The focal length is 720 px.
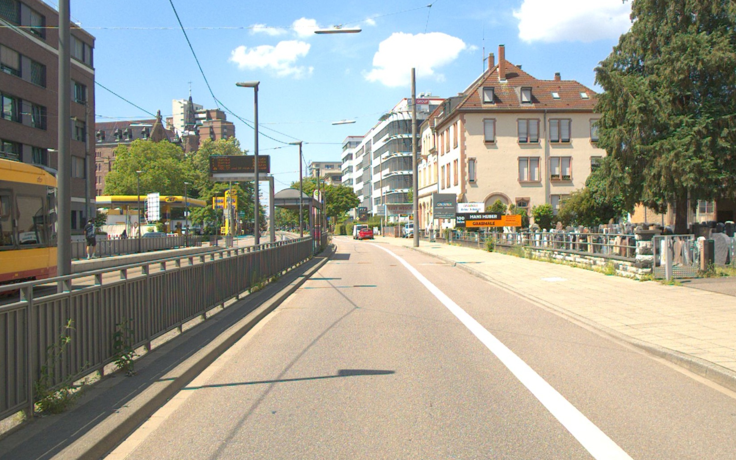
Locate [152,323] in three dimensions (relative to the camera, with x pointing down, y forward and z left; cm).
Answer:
(101, 830, 245)

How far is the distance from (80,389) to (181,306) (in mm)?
3591

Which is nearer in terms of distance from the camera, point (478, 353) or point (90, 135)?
point (478, 353)

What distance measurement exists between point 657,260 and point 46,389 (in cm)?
1487

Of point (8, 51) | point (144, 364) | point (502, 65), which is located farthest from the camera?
point (502, 65)

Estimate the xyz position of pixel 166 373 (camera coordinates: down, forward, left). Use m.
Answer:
(1.31, 7.01, 1.93)

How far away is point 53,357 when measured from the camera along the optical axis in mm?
5571

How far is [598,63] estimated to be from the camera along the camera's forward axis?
27.8m

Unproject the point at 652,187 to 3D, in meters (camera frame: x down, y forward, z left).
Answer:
(-1.39, 24.27, -9.72)

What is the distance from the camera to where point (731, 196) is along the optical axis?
2483 cm

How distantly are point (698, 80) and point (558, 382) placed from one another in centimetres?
2177

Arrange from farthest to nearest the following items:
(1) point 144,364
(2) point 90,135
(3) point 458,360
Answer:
1. (2) point 90,135
2. (3) point 458,360
3. (1) point 144,364

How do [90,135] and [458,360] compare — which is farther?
[90,135]

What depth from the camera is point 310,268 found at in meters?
25.0

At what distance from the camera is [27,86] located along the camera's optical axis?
50.4 m

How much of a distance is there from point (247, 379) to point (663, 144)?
68.8 ft

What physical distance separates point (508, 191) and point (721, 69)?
4046 cm

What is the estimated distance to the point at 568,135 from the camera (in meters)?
65.8

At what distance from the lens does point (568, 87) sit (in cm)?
6814

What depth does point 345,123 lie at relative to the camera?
5172cm

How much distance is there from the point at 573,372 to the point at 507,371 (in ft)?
2.21

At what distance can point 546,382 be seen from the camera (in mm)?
6901
